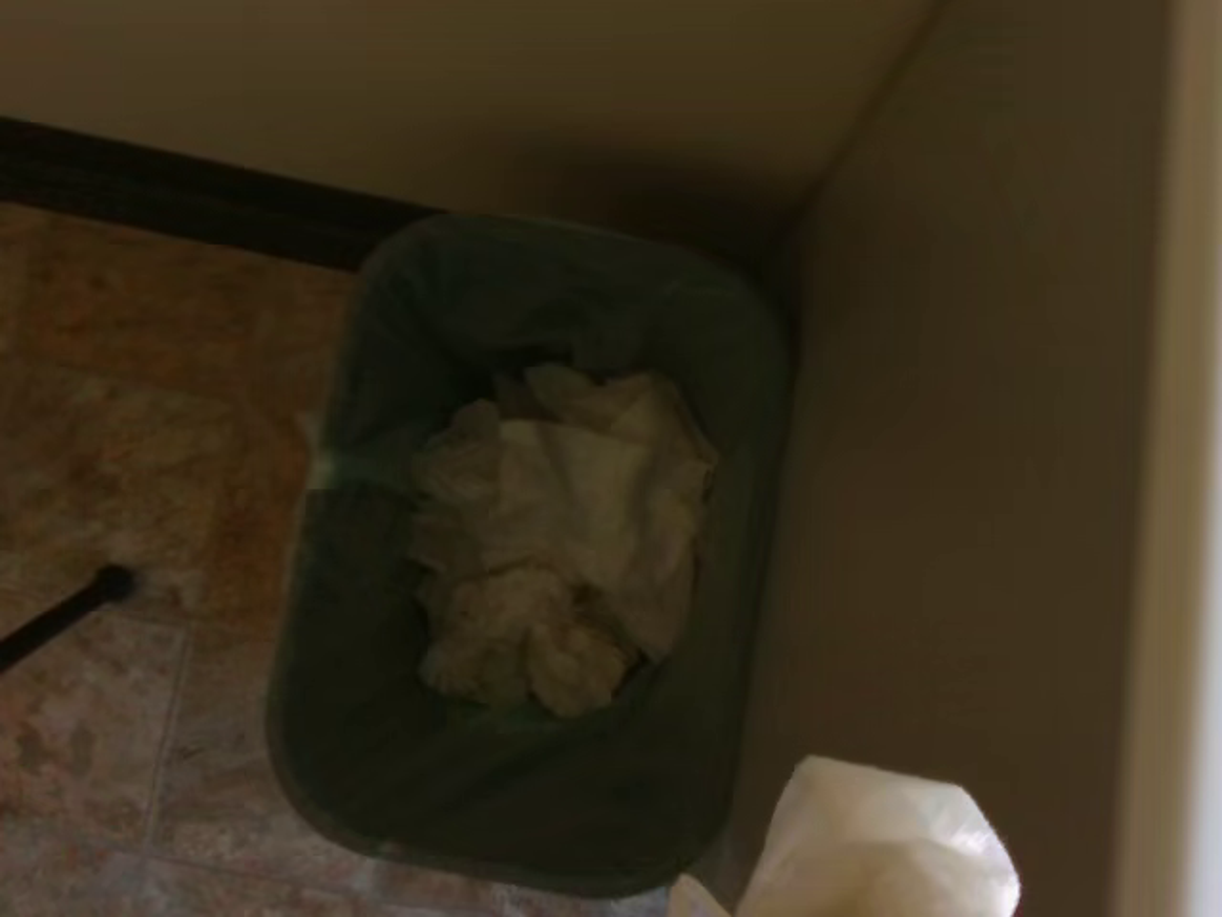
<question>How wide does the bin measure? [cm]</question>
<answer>27.0 centimetres</answer>
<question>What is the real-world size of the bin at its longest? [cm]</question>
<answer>37.8 centimetres</answer>
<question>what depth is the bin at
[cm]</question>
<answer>68.4 centimetres</answer>
